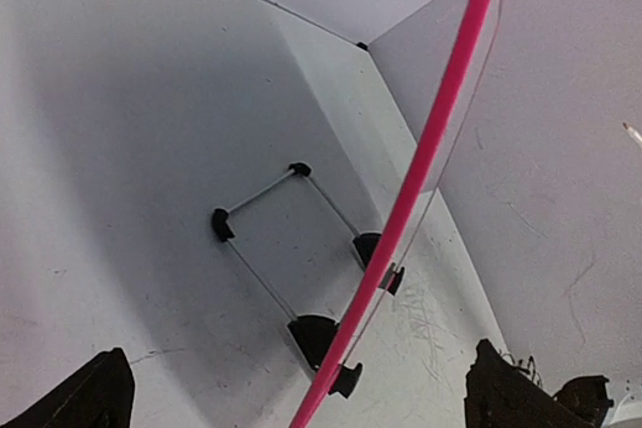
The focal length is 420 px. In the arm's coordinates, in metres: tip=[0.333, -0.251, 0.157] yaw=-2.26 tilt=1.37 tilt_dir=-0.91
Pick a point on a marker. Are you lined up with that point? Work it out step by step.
Marker: pixel (635, 134)
Going straight down, the gripper lands at: (79, 419)
Gap right in the picture ≈ 0.298 m
Gap up in the picture ≈ 0.226 m
Picture right, in the arm's axes = (cos(yaw), sin(yaw)) = (cos(-2.26), sin(-2.26)) = (-0.636, -0.772)
Picture up, in the arm's axes = (-sin(yaw), cos(yaw)) = (0.772, -0.636)
Move = gap right × picture right + gap up × picture up = 0.298 × (-0.636, -0.772) + 0.226 × (0.772, -0.636) = (-0.015, -0.374) m
New position = tip + move = (0.333, -0.251) + (-0.015, -0.374) = (0.318, -0.625) m
Distance to move = √((-0.015)² + (-0.374)²) = 0.374 m
Lined up (within 0.02 m)? 0.374 ≥ 0.02, so no
